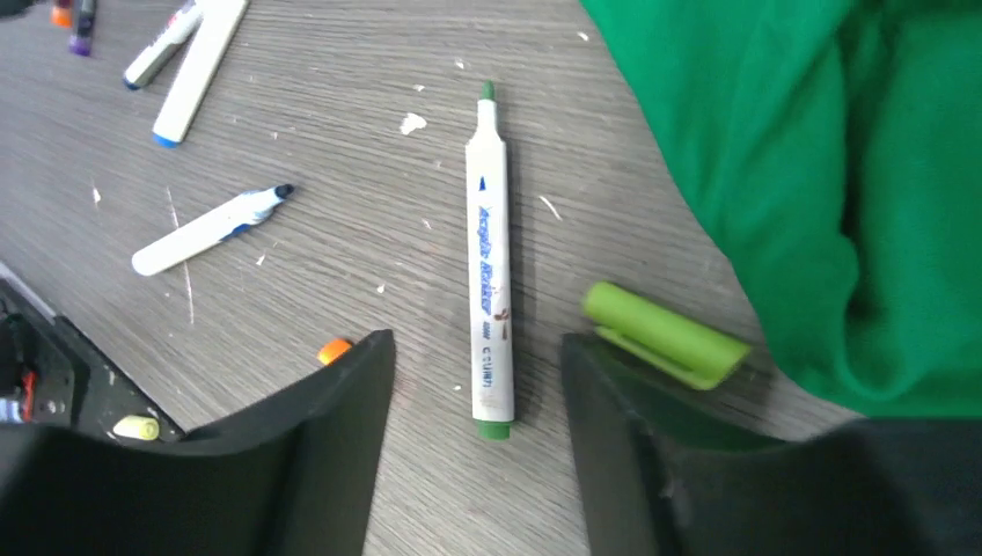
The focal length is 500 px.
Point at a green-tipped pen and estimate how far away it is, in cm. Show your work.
Position in the image: (489, 248)
Opposite edges: (485, 84), (493, 439)
Apparent size = √((493 - 485)² + (439 - 84)²) = 355 px
Physical size ≈ 11.5 cm
Depth = focal length · physical size / apparent size = 500 · 11.5 / 355 = 16.2 cm
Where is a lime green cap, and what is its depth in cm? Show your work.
Position in the image: (662, 336)
Opposite edges: (582, 304), (733, 371)
Apparent size = √((733 - 582)² + (371 - 304)²) = 165 px
Physical size ≈ 4.2 cm
Depth = focal length · physical size / apparent size = 500 · 4.2 / 165 = 12.7 cm
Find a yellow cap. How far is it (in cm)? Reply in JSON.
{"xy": [138, 428], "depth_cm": 29.3}
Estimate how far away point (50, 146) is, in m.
0.374
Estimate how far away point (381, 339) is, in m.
0.132
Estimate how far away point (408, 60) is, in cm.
18.4
